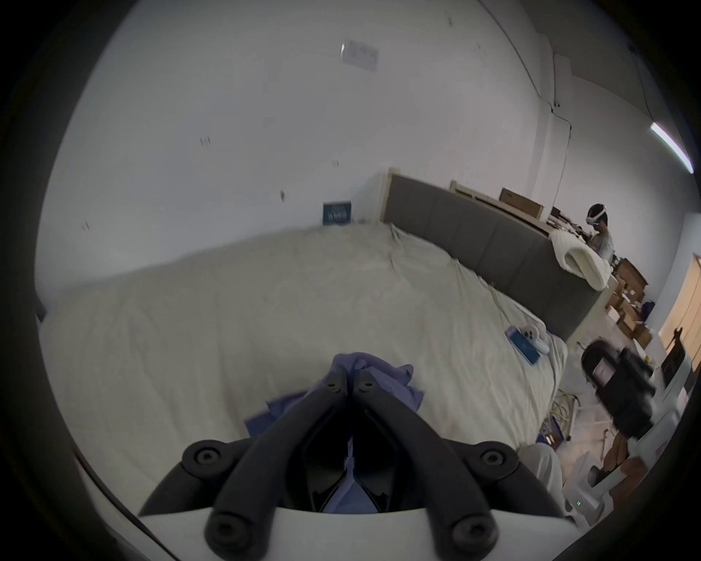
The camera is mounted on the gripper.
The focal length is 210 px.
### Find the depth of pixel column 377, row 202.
1226 mm

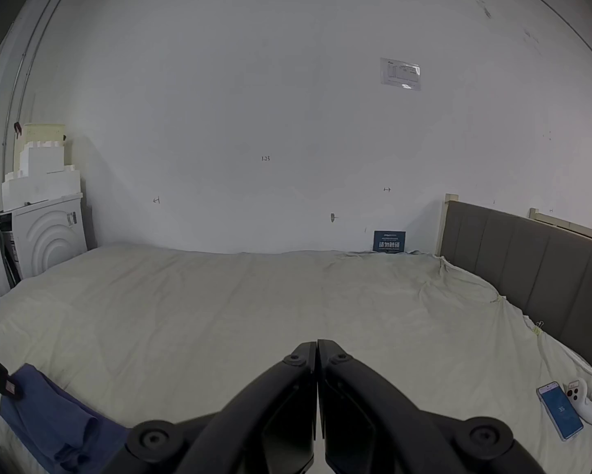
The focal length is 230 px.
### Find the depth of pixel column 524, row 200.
1038 mm

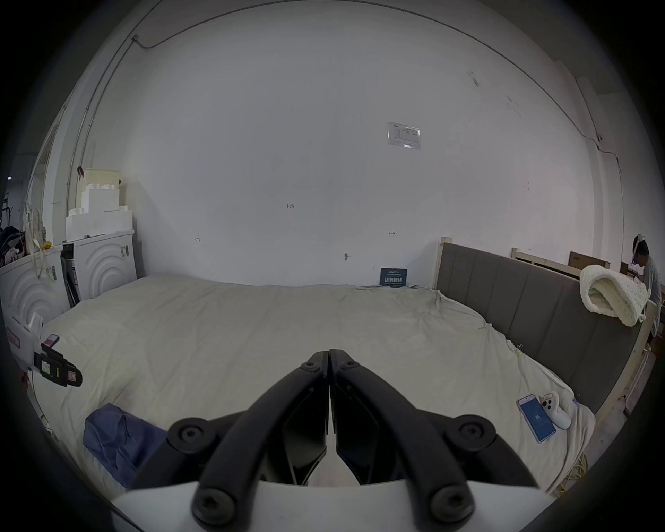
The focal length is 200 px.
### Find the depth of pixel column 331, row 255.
1170 mm

